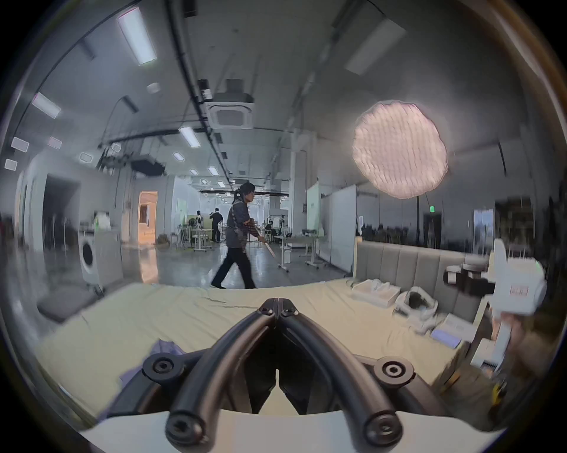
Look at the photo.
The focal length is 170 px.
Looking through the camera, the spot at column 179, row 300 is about 2.8 ft away.
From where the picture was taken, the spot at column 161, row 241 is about 19.0 ft away.
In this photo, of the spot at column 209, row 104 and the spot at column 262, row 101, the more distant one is the spot at column 262, row 101.
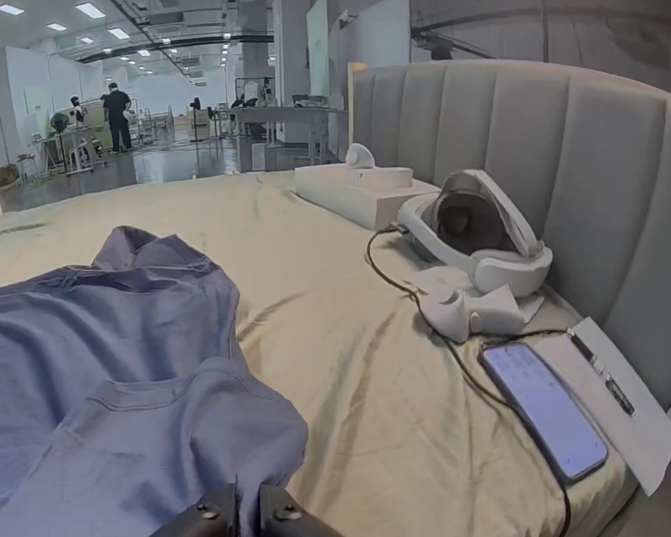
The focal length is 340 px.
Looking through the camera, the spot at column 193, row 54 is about 19.5 ft away.
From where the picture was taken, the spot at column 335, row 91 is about 12.1 ft away.
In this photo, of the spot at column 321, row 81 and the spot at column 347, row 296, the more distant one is the spot at column 321, row 81.
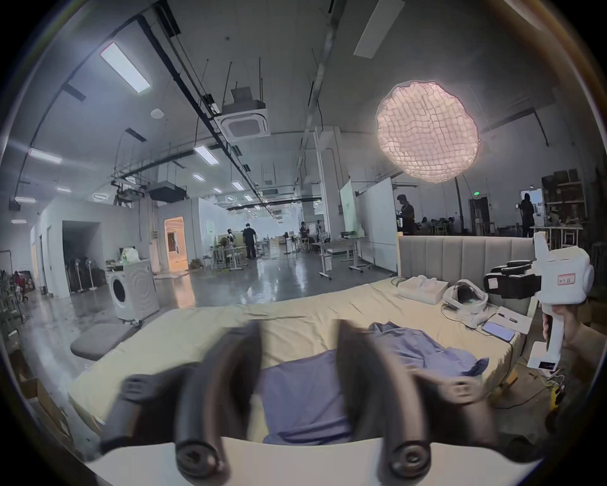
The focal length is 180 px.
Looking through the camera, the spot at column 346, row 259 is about 17.4 ft away.
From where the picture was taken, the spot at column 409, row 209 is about 13.2 ft away.
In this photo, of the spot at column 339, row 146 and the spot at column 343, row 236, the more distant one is the spot at column 339, row 146.
